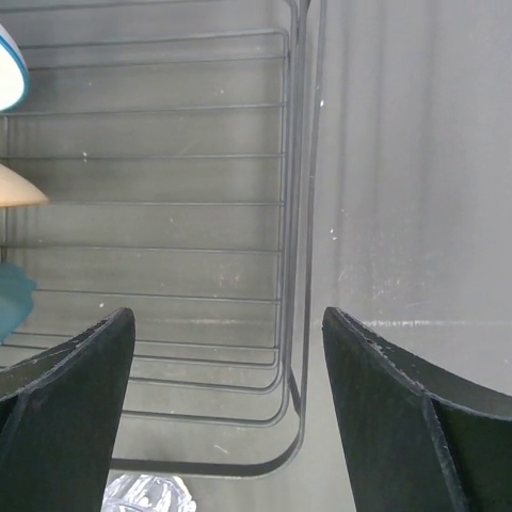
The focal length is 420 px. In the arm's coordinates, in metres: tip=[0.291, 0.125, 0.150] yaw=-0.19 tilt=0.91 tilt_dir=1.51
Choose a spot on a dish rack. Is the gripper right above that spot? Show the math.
Dish rack: pixel (164, 127)
Where the gripper would land: (263, 294)
Gap right in the image ≈ -0.068 m
Gap up in the image ≈ 0.115 m
Image right, in the arm's axes = (cos(yaw), sin(yaw)) = (cos(-0.19), sin(-0.19)) = (0.982, -0.189)
Image up, in the arm's axes = (-sin(yaw), cos(yaw)) = (0.189, 0.982)
Move = gap right × image right + gap up × image up = -0.068 × (0.982, -0.189) + 0.115 × (0.189, 0.982) = (-0.045, 0.126) m
New position = tip + move = (0.291, 0.125) + (-0.045, 0.126) = (0.246, 0.251) m
Length of the move = √((-0.045)² + 0.126²) = 0.134 m
Lined up (within 0.02 m)? 0.134 ≥ 0.02, so no
